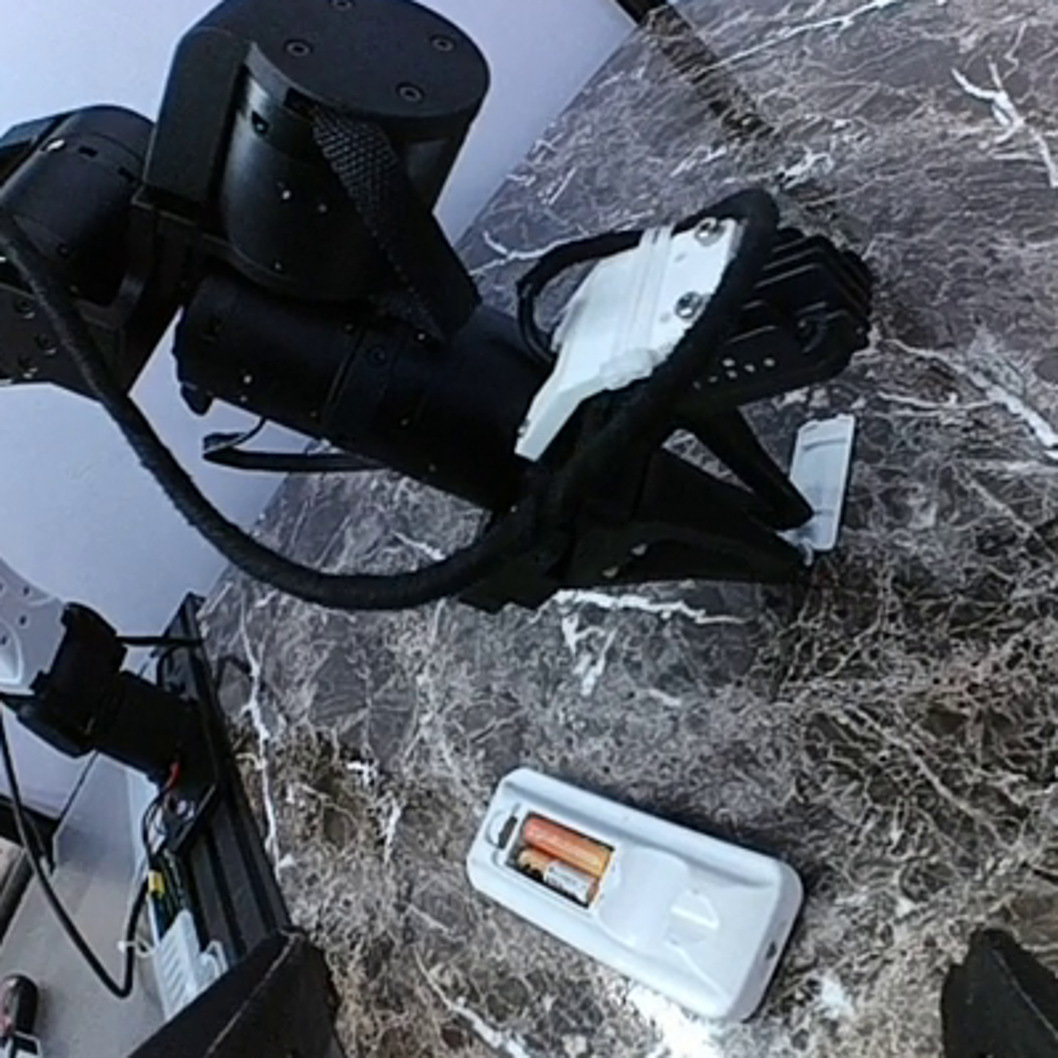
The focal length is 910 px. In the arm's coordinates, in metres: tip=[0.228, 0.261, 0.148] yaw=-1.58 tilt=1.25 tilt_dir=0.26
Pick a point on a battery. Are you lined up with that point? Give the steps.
Battery: pixel (542, 833)
Where the gripper would land if lowered straight down: (1015, 1049)
Gap right in the picture ≈ -0.141 m
Gap up in the picture ≈ 0.089 m
Picture right, in the arm's axes = (cos(yaw), sin(yaw)) = (cos(-1.58), sin(-1.58)) = (-0.009, -1.000)
Picture up, in the arm's axes = (-sin(yaw), cos(yaw)) = (1.000, -0.009)
Move = gap right · picture right + gap up · picture up = -0.141 · (-0.009, -1.000) + 0.089 · (1.000, -0.009) = (0.090, 0.140) m
Goal = tip + move = (0.228, 0.261) + (0.090, 0.140) = (0.318, 0.401) m
Length of the move = √(0.090² + 0.140²) = 0.166 m
Lined up (within 0.02 m)? 0.166 ≥ 0.02, so no
